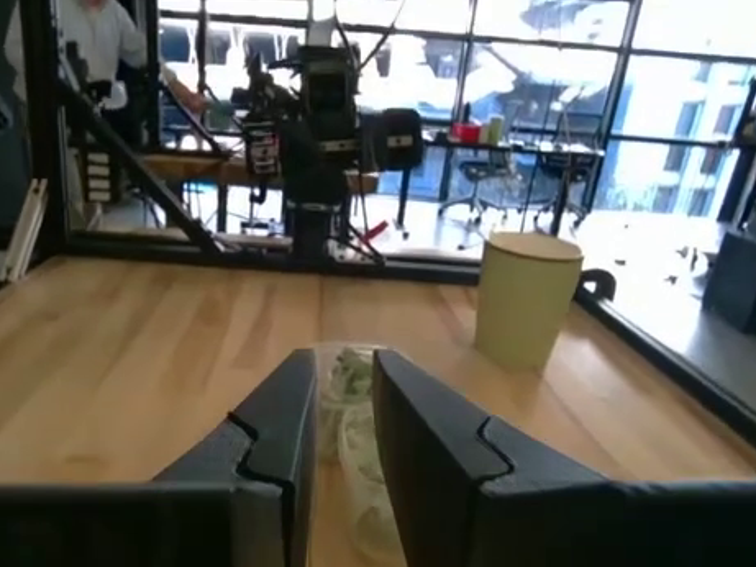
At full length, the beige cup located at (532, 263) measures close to 14 centimeters.
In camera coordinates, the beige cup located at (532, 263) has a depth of 50 centimeters.
